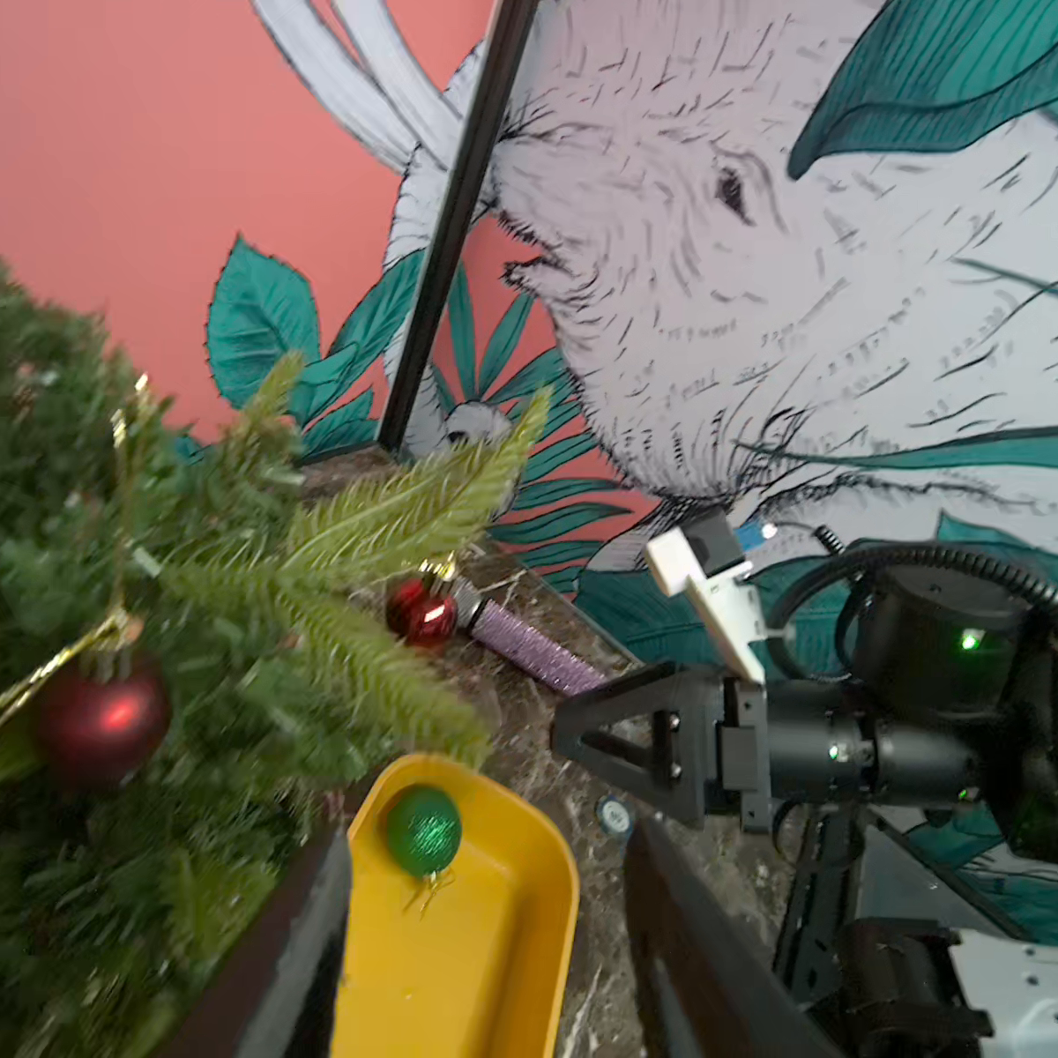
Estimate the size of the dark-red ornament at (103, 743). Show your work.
True size ≈ 2.7 cm
Opposite edges: (97, 665), (108, 788)
Size in pixels = sqrt((108 - 97)^2 + (788 - 665)^2) = 123 px
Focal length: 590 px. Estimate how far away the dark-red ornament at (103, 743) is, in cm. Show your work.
Depth = focal length * true size / size in pixels = 590 * 2.7 / 123 = 13.0 cm
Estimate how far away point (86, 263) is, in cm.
50.7
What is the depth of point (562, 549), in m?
0.84
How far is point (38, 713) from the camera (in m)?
0.13
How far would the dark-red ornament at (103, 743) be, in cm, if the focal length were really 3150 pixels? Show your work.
Depth = focal length * true size / size in pixels = 3150 * 2.7 / 123 = 69.1 cm
